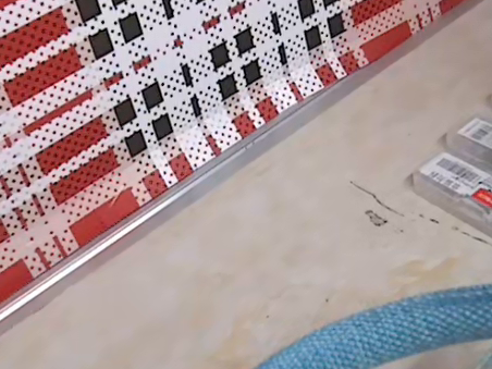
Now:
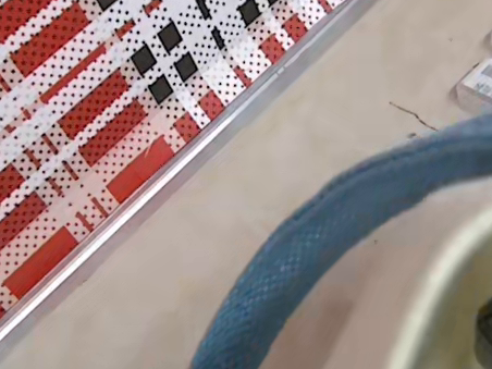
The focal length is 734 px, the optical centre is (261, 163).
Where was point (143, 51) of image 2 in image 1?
[125, 104]
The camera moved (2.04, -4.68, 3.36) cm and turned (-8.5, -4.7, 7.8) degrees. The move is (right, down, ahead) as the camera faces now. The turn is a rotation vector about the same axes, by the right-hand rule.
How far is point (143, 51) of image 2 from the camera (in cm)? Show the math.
Match in image 1: (125, 104)
Lens distortion: small, but non-square pixels can throw off triangulation
Depth by eye ≈ 63.4 cm
